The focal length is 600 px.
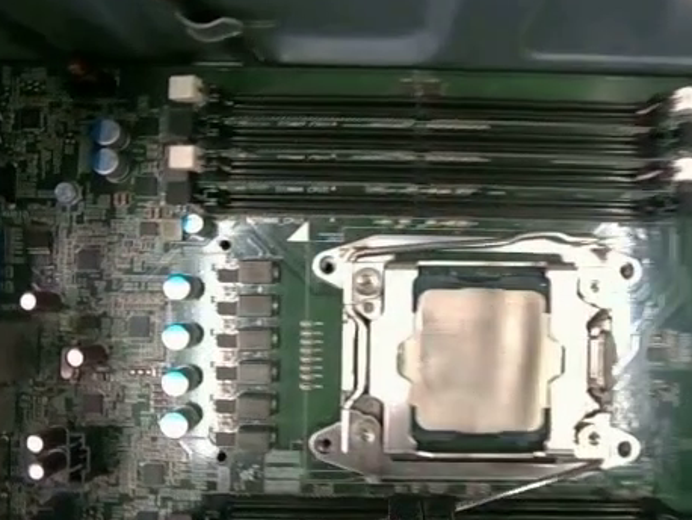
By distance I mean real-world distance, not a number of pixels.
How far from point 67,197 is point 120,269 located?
2.7 cm

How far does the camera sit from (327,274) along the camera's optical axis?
0.187 metres

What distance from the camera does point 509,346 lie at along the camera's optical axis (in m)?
0.176

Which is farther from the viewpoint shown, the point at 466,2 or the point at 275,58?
the point at 275,58

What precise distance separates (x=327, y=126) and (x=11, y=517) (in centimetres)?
15.5

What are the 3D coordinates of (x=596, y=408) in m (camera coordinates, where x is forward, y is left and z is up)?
(0.177, -0.077, -0.046)

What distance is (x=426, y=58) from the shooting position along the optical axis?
0.614 feet

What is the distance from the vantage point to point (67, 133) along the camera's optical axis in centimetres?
19.5

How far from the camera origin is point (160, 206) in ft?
0.628

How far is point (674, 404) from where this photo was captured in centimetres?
18.0

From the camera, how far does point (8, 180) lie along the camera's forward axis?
19.1 cm

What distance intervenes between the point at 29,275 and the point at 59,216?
21 millimetres

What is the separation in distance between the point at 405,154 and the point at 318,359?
69mm

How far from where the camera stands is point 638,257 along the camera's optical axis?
184mm

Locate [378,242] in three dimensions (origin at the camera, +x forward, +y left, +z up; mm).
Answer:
(187, -10, 5)

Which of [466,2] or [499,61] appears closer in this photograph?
[466,2]

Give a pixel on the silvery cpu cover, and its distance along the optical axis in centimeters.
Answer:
(366,360), 18.1 centimeters
